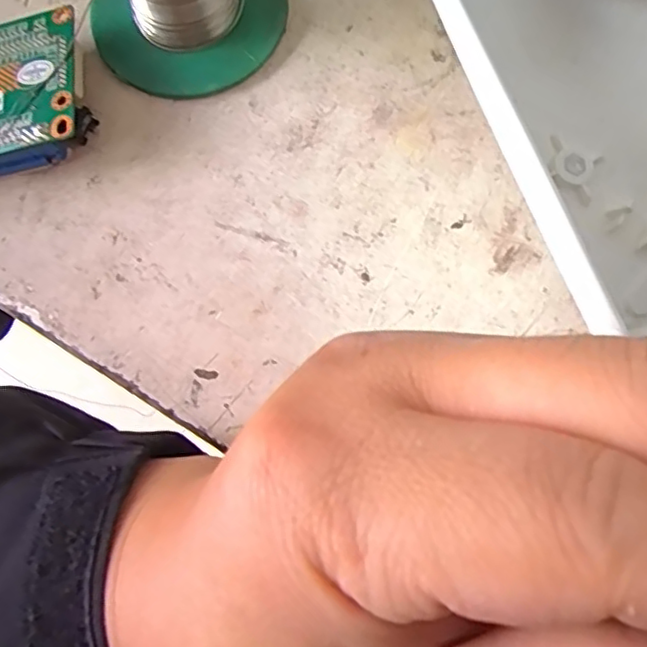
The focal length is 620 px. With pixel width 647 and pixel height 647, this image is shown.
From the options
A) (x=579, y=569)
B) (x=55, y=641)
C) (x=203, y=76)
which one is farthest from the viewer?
(x=203, y=76)

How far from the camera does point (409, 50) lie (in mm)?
207

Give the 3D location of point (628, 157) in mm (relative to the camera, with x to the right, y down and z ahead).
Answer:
(86, -48, 176)

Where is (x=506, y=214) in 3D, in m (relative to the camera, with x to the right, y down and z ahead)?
(0.059, -0.036, 0.200)

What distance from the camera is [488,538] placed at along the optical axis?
0.078 metres

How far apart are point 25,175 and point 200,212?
0.060m

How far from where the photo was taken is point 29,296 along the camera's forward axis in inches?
7.60

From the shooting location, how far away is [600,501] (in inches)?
3.02

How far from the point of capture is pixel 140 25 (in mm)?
200

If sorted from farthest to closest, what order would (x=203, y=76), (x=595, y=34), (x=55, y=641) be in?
1. (x=203, y=76)
2. (x=595, y=34)
3. (x=55, y=641)

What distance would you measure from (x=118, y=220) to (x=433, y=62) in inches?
4.72

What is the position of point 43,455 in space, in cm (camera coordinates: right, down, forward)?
(-7.5, 3.5, 16.7)

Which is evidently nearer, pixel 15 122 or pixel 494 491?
pixel 494 491

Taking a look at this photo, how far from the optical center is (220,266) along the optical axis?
0.648ft

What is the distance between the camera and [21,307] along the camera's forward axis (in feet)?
0.630

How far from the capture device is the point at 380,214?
200 mm

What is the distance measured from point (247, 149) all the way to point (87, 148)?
54 millimetres

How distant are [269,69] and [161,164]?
5.0cm

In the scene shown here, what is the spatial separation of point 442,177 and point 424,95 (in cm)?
3.0

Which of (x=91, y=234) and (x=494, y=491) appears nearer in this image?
(x=494, y=491)

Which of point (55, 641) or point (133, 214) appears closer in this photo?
point (55, 641)

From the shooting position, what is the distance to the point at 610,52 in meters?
0.181
